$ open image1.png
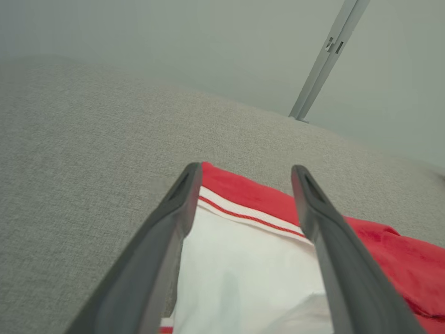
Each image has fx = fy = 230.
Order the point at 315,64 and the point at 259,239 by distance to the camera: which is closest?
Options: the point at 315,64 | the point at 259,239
the point at 259,239
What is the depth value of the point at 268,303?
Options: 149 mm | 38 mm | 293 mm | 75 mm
149 mm
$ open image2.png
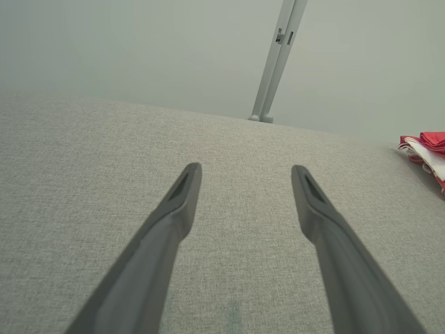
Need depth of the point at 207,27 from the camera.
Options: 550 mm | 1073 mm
550 mm
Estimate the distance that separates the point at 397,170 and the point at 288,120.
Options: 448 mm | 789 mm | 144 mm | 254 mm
448 mm
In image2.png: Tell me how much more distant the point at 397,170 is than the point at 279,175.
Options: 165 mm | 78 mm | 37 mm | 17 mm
78 mm
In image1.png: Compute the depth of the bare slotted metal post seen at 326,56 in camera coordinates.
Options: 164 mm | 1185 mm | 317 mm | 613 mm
613 mm
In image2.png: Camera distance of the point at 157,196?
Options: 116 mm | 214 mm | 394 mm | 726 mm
214 mm
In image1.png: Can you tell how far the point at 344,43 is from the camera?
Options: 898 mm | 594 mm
594 mm
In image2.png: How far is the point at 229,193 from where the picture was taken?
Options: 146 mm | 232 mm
232 mm
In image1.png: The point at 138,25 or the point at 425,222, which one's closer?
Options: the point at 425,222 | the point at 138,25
the point at 425,222
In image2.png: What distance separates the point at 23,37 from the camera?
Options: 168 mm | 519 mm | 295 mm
519 mm
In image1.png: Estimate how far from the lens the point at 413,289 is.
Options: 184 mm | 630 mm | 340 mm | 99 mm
184 mm
